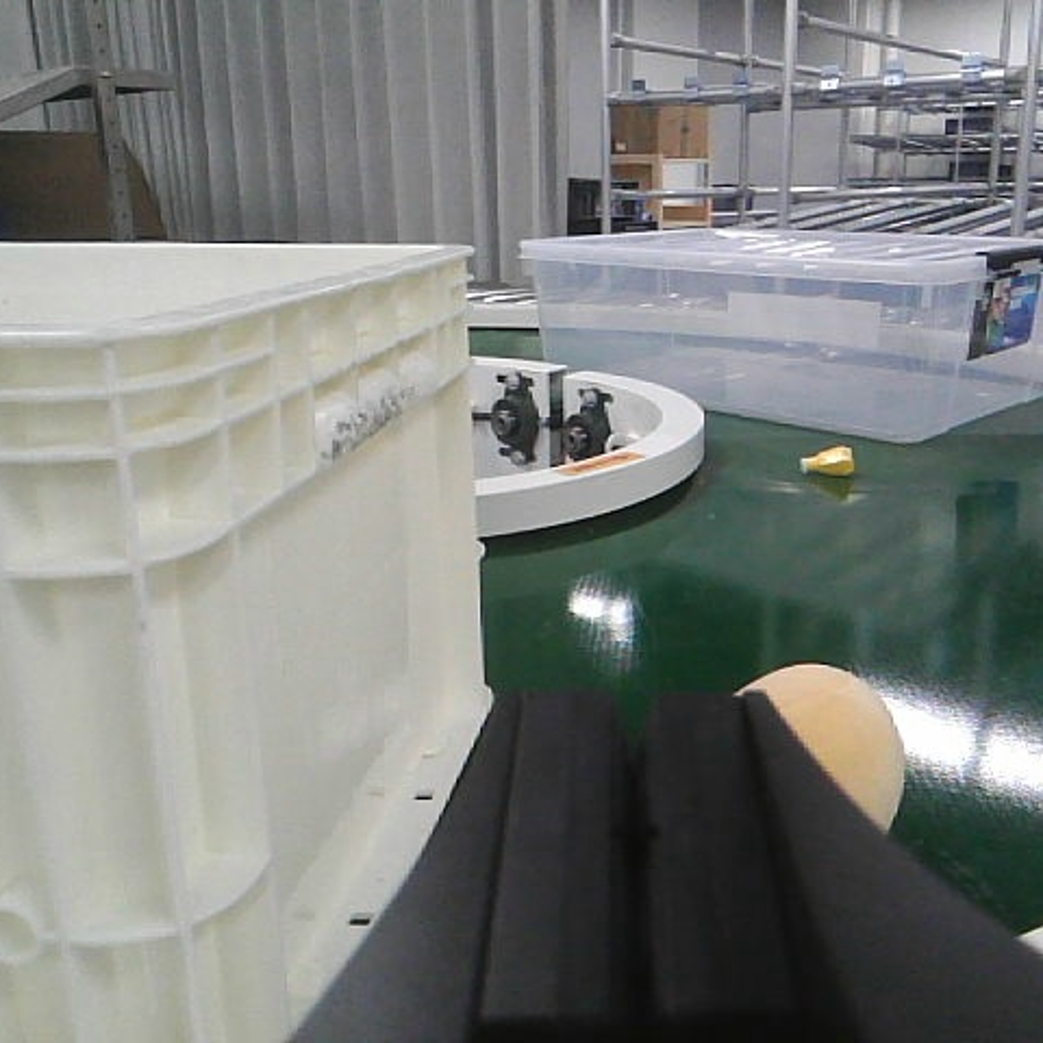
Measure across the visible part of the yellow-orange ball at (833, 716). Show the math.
Real size: about 6.1 cm
Edge pixels: (783, 669), (902, 783)
Size in the image = sqrt((902 - 783)^2 + (783 - 669)^2) = 165 px
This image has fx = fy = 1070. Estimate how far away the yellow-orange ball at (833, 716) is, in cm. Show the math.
Distance = focal length * real size / size in the image = 1070 * 6.1 / 165 = 39.6 cm
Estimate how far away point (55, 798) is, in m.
0.255
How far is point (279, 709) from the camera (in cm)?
33.2
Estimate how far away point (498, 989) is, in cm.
7.3
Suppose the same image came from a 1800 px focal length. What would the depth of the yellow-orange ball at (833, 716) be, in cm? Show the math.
Distance = focal length * real size / size in the image = 1800 * 6.1 / 165 = 66.5 cm
